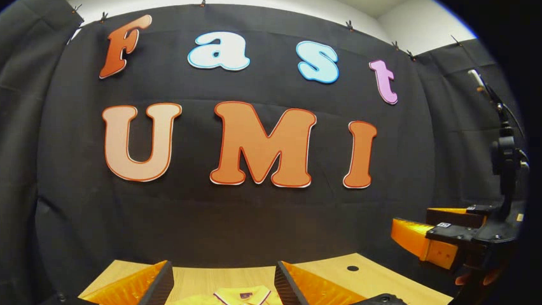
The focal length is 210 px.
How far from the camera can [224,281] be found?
0.573 metres

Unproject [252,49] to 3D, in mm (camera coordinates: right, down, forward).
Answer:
(-47, -476, 735)

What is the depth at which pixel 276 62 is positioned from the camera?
756mm

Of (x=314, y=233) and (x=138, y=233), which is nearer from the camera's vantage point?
(x=138, y=233)

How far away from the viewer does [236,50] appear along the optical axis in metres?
0.714

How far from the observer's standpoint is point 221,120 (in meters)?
0.681

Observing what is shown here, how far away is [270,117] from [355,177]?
1.438 ft

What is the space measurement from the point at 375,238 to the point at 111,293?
110.4cm

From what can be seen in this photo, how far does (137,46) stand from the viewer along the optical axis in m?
0.600

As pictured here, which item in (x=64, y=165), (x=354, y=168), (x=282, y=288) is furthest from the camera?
(x=354, y=168)

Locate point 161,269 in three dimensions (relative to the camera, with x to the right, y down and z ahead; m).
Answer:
(-0.074, 0.095, 0.106)

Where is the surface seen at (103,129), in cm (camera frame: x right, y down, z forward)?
(-59.2, -12.0, 55.0)

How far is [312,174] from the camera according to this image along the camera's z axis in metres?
0.746

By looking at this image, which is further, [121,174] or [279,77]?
[279,77]

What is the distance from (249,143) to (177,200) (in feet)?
1.112

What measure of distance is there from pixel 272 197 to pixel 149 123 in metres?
0.531

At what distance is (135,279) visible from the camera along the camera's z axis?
0.272 ft

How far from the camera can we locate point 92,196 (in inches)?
20.06

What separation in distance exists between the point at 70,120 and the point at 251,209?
32.03 inches

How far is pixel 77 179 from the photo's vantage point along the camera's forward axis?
480 millimetres

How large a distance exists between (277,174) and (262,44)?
607 millimetres

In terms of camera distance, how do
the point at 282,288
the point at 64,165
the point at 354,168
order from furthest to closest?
the point at 354,168 → the point at 64,165 → the point at 282,288
